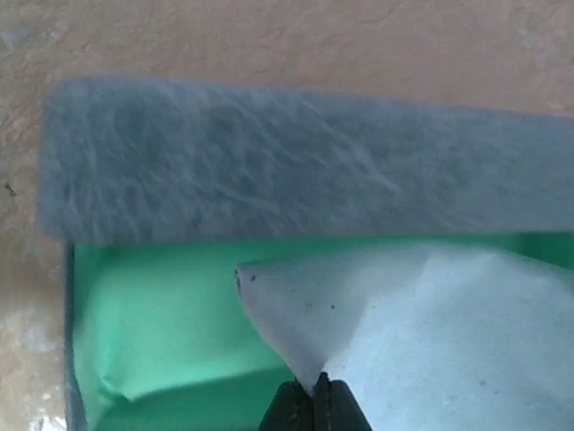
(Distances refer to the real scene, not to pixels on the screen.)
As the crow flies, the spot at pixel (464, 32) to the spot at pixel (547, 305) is 0.09 meters.
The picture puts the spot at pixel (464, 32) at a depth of 0.16 meters.
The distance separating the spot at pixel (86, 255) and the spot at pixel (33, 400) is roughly 0.04 meters.
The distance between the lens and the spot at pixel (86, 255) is 0.13 meters.
